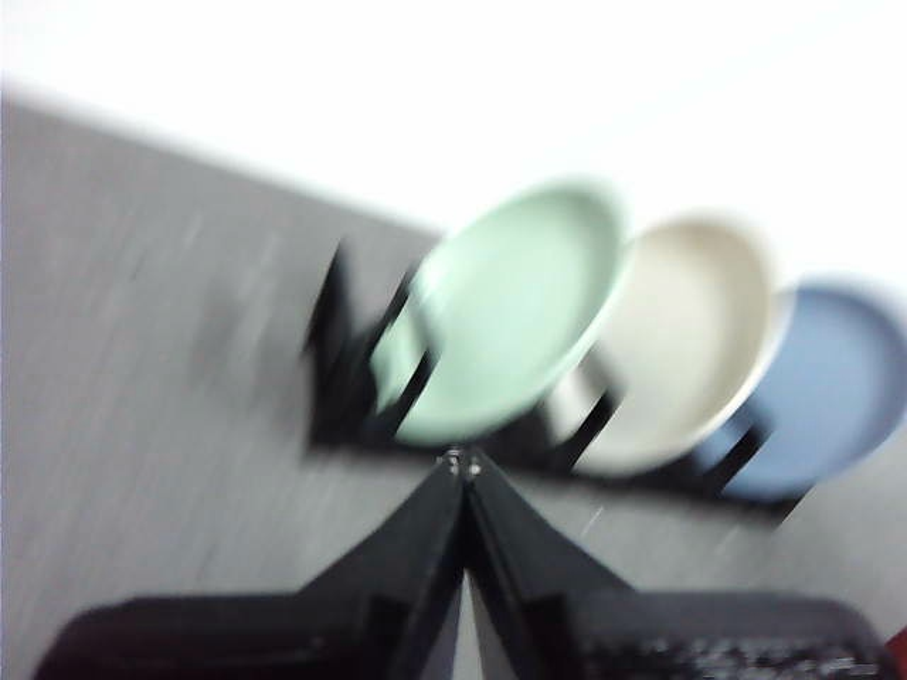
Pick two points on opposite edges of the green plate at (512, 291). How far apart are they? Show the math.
Real size: about 18.3 cm
Opposite edges: (379, 390), (623, 240)
Apparent size = sqrt((623 - 379)^2 + (390 - 240)^2) = 286 px
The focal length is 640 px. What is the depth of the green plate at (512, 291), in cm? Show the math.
Depth = focal length * real size / apparent size = 640 * 18.3 / 286 = 41.0 cm
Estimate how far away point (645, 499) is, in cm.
48.7
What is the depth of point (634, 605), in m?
0.056
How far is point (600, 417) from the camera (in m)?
0.439
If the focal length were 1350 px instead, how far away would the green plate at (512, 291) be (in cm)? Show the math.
Depth = focal length * real size / apparent size = 1350 * 18.3 / 286 = 86.4 cm
